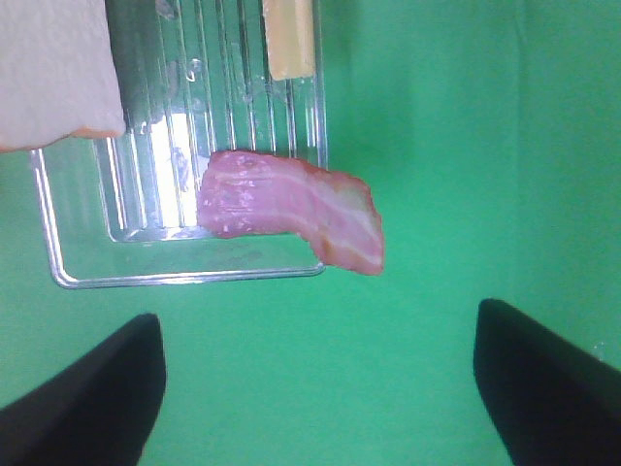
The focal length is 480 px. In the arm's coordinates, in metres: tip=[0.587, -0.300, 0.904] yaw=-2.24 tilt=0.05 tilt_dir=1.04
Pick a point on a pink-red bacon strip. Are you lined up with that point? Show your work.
Pink-red bacon strip: pixel (255, 193)
Where the gripper would land: (316, 203)
Offset right in the image ≈ -0.033 m
Offset up in the image ≈ -0.010 m (measured parallel to the ground, though from here the point appears above the landing spot)
Image right, in the arm's axes = (cos(yaw), sin(yaw)) = (cos(-2.24), sin(-2.24)) = (-0.620, -0.784)
Image up, in the arm's axes = (-sin(yaw), cos(yaw)) = (0.784, -0.620)
Move = offset right * image right + offset up * image up = -0.033 * (-0.620, -0.784) + (-0.010) * (0.784, -0.620) = (0.013, 0.032) m
Target = tip + move = (0.587, -0.300) + (0.013, 0.032) = (0.600, -0.268) m
Length of the move = sqrt(0.013^2 + 0.032^2) = 0.035 m
Lined up (within 0.02 m)? 0.035 >= 0.02, so no
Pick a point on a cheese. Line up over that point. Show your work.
Cheese: pixel (289, 31)
Where the gripper would land: (316, 203)
Offset right in the image ≈ -0.015 m
Offset up in the image ≈ 0.070 m
Image right, in the arm's axes = (cos(yaw), sin(yaw)) = (cos(-2.24), sin(-2.24)) = (-0.620, -0.784)
Image up, in the arm's axes = (-sin(yaw), cos(yaw)) = (0.784, -0.620)
Move = offset right * image right + offset up * image up = -0.015 * (-0.620, -0.784) + 0.070 * (0.784, -0.620) = (0.064, -0.032) m
Target = tip + move = (0.587, -0.300) + (0.064, -0.032) = (0.651, -0.332) m
Length of the move = sqrt(0.064^2 + (-0.032)^2) = 0.072 m
Lined up already (within 0.02 m)? 0.072 >= 0.02, so no
